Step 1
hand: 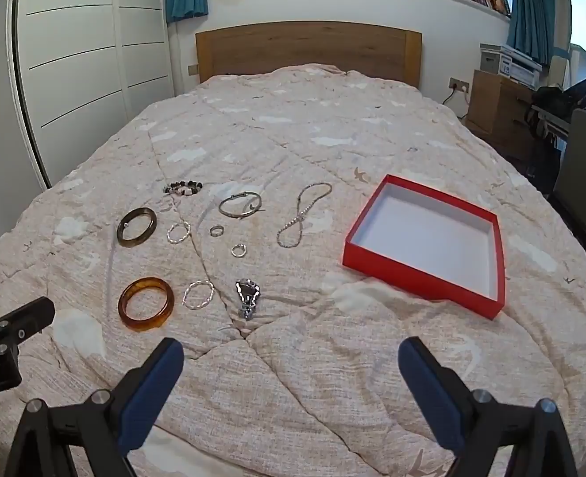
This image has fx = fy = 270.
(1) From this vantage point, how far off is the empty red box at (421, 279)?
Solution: 26.9 centimetres
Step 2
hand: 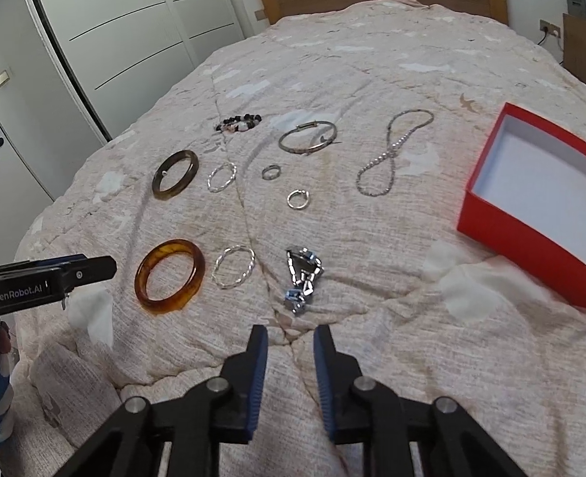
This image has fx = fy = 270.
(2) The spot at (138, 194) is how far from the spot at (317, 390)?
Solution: 34.2 centimetres
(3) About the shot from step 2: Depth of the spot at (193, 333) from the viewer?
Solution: 18.4 centimetres
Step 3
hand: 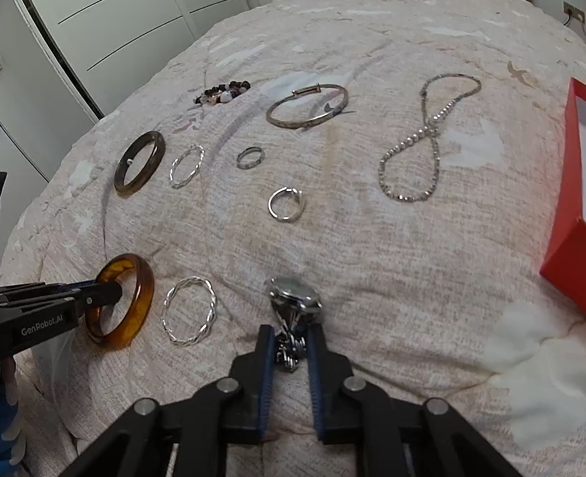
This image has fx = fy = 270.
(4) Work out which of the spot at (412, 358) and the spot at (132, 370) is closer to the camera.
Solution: the spot at (412, 358)
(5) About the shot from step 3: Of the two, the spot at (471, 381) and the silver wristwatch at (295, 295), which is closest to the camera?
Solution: the spot at (471, 381)
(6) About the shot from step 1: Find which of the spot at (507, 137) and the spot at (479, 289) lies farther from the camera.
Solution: the spot at (507, 137)
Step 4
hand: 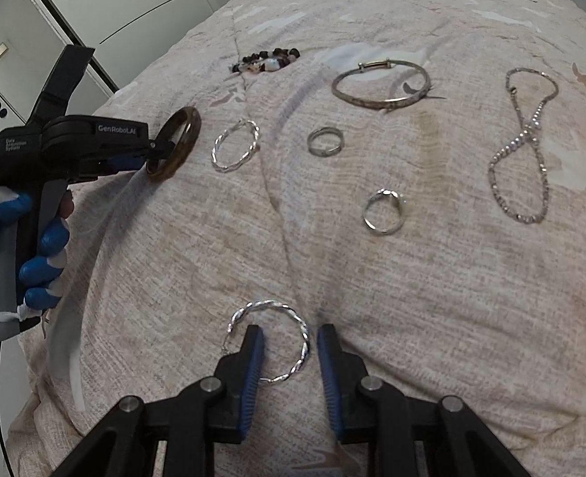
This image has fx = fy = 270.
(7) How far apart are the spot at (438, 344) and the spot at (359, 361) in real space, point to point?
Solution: 2.8 centimetres
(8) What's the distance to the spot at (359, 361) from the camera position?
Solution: 8.3 centimetres
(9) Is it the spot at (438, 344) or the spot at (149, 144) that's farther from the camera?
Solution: the spot at (149, 144)
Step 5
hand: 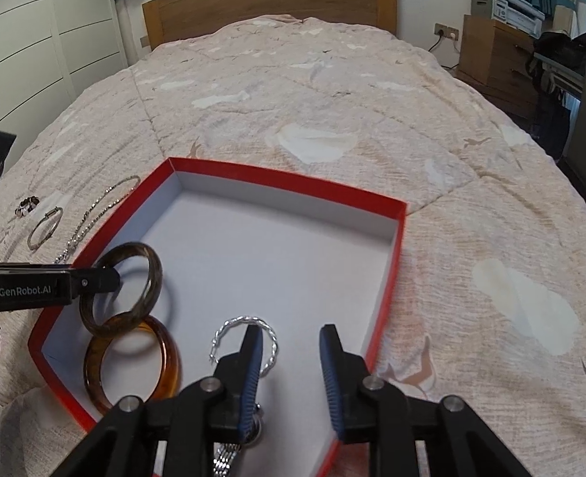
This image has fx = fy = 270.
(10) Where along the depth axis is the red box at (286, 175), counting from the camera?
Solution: 19.2 centimetres
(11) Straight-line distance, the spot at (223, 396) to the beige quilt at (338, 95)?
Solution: 48.2 centimetres
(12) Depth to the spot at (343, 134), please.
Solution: 29.9 centimetres
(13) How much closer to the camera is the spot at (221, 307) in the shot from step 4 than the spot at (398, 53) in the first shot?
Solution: 131.1 centimetres
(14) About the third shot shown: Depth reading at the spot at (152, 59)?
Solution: 96.4 centimetres
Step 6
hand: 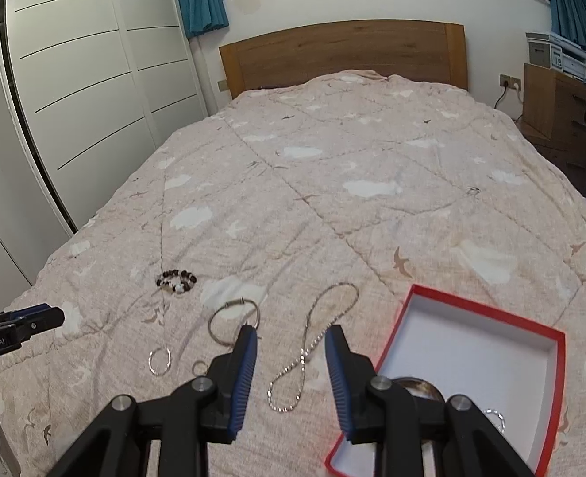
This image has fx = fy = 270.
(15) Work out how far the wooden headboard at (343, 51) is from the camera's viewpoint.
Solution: 135.2 centimetres
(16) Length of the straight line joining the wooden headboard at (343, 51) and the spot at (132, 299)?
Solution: 167.0 centimetres
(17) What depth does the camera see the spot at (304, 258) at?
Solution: 38.7 centimetres
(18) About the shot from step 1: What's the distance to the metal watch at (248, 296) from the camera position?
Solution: 29.3 centimetres
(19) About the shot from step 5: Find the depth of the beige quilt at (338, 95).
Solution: 43.2 centimetres
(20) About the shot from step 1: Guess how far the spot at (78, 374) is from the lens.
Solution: 20.8 centimetres
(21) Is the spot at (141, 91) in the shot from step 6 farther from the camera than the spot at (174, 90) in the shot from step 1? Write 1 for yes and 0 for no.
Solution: 0
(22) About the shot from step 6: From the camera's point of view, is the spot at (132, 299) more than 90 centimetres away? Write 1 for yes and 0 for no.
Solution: 0
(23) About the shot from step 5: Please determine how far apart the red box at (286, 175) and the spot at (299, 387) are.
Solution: 13.9 centimetres
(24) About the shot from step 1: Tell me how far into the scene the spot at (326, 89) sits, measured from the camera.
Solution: 120.0 centimetres
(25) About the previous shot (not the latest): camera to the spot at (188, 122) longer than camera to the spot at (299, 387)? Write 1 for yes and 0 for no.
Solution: 1
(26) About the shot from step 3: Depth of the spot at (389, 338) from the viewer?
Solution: 9.0 centimetres
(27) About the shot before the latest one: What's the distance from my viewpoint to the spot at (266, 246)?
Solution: 19.6 centimetres
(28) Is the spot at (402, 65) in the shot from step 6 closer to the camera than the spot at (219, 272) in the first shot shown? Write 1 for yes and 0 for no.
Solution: 0
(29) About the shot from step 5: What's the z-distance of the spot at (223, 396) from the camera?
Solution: 6.9 centimetres
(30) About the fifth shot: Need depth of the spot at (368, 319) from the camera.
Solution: 15.5 centimetres
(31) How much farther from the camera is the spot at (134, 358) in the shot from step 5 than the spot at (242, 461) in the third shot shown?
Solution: 6.1 centimetres
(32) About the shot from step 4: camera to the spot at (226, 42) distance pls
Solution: 34.7 centimetres
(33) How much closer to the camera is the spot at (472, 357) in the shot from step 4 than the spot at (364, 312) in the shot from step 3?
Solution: 2.8 centimetres
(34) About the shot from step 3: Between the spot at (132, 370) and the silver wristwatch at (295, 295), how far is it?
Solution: 10.8 centimetres
